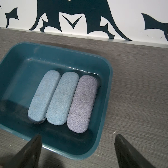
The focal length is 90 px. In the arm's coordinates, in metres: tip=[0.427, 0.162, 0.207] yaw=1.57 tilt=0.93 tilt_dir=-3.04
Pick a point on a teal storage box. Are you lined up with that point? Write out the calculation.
Teal storage box: at (108, 90)
Spot straight below the gripper: (89, 136)
Gap right in the picture ≈ 0.055 m
Gap up in the picture ≈ 0.094 m
Picture right, in the arm's axes = (cos(yaw), sin(yaw)) = (cos(1.57), sin(1.57)) = (0.001, 1.000)
Picture up, in the arm's axes = (-sin(yaw), cos(yaw)) = (-1.000, 0.001)
Move = gap right × picture right + gap up × picture up = 0.055 × (0.001, 1.000) + 0.094 × (-1.000, 0.001) = (-0.094, 0.055) m
Goal = tip + move = (0.427, 0.162) + (-0.094, 0.055) = (0.333, 0.217) m
Distance to move = √((-0.094)² + 0.055²) = 0.109 m
Lined up (within 0.02 m)? 0.109 ≥ 0.02, so no
